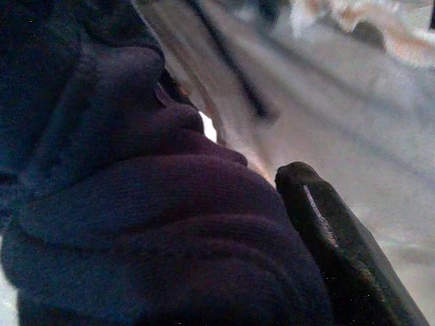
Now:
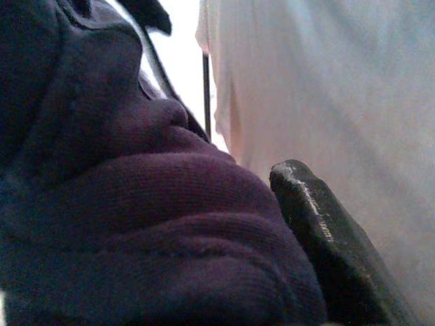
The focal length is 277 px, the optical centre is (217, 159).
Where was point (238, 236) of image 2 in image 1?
moved
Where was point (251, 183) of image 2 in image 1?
on the gripper
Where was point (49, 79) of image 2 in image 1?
moved
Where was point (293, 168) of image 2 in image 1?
on the gripper
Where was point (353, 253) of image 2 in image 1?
on the gripper
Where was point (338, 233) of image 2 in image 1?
on the gripper
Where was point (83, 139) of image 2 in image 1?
moved
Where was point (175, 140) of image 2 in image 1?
on the gripper
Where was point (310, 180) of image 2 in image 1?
on the gripper
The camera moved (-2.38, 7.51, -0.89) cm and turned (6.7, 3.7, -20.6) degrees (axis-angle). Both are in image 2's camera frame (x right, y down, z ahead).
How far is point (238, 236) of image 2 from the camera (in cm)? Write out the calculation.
In image 1: it moved, so can't triangulate
Depth by eye ≈ 5.7 cm
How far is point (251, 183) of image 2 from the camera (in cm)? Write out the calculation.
In image 1: it moves with the camera, so can't triangulate
Depth by eye ≈ 6.4 cm
